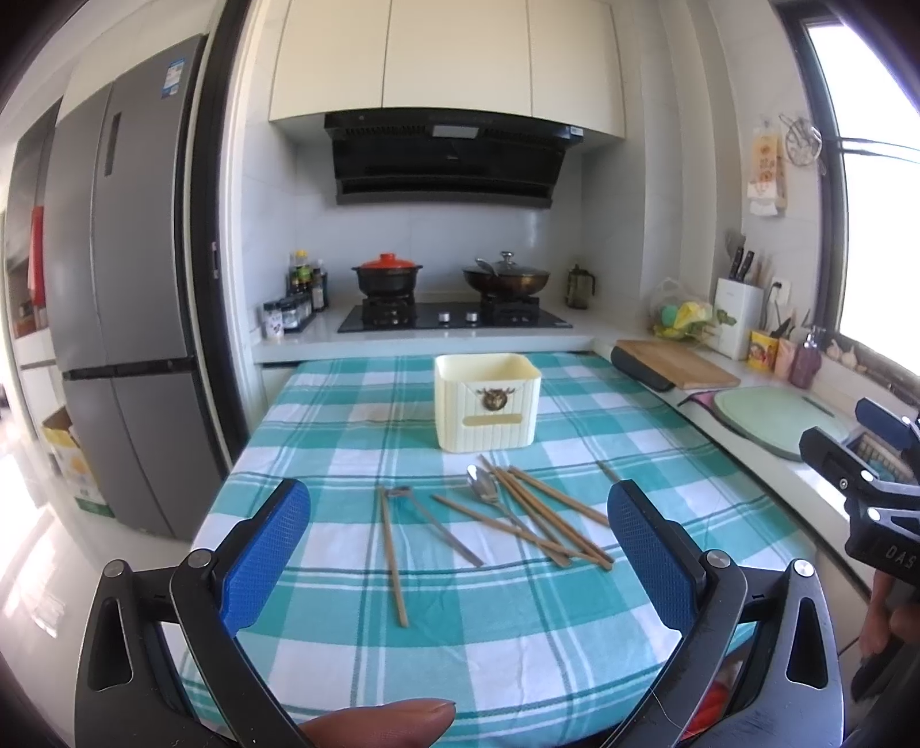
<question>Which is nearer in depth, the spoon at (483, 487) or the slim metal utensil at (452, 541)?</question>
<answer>the slim metal utensil</answer>
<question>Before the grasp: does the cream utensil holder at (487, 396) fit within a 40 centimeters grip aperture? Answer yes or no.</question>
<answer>yes</answer>
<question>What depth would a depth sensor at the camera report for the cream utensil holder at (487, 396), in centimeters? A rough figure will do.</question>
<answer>53 centimeters</answer>
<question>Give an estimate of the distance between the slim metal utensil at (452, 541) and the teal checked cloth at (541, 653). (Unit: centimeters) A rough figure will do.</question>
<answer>18 centimeters</answer>
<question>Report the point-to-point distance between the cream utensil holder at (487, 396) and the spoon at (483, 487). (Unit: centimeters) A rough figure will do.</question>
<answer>14 centimeters</answer>
